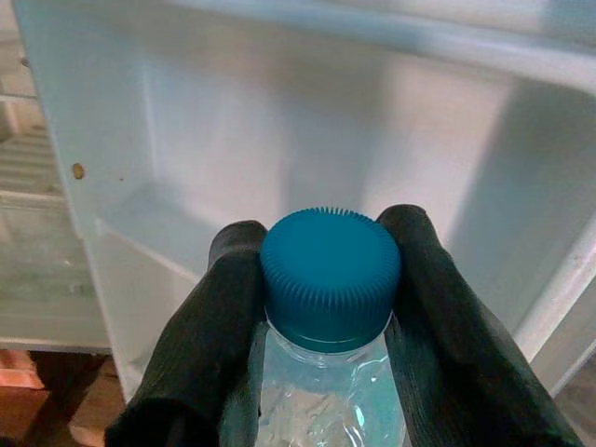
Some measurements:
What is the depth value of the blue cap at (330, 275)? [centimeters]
~7.3cm.
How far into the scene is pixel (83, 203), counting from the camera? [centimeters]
~32.8cm.
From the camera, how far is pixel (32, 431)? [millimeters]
~730mm.
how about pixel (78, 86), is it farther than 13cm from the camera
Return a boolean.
True
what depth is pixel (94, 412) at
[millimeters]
~634mm.
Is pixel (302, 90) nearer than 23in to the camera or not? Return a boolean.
True
